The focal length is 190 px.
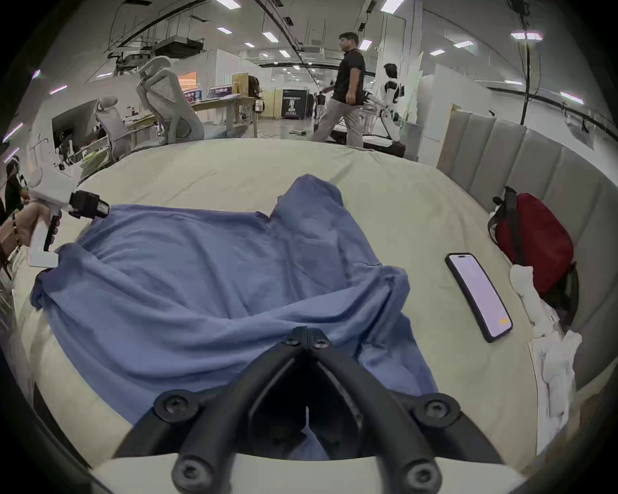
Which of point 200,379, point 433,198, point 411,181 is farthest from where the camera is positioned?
point 411,181

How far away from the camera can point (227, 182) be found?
1.275 ft

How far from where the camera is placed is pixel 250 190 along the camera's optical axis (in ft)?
1.191

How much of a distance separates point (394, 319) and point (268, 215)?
0.782 feet

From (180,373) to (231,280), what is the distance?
0.339ft

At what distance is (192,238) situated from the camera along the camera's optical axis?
0.222 meters

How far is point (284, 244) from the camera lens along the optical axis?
0.227 m

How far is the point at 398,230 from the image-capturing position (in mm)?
303

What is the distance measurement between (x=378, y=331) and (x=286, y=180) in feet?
1.217

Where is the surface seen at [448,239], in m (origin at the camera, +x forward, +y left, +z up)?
(0.301, -0.272, 0.015)

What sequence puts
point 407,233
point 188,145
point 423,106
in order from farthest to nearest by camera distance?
point 423,106 > point 188,145 > point 407,233

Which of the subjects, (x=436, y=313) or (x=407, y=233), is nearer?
(x=436, y=313)

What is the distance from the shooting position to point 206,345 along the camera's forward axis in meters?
0.121

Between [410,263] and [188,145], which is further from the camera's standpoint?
[188,145]

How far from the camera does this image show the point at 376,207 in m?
0.357

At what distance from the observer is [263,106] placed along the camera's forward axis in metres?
1.614

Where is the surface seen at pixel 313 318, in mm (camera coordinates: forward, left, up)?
(135, -3, -54)

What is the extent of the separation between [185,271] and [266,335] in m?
0.123

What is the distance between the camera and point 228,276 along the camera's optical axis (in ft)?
0.596

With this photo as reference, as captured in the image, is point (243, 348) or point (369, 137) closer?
point (243, 348)

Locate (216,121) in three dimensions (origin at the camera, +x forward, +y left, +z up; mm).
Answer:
(5046, 3205, 4303)

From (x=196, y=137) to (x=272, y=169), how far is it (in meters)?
0.859

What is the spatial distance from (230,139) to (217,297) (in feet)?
3.035
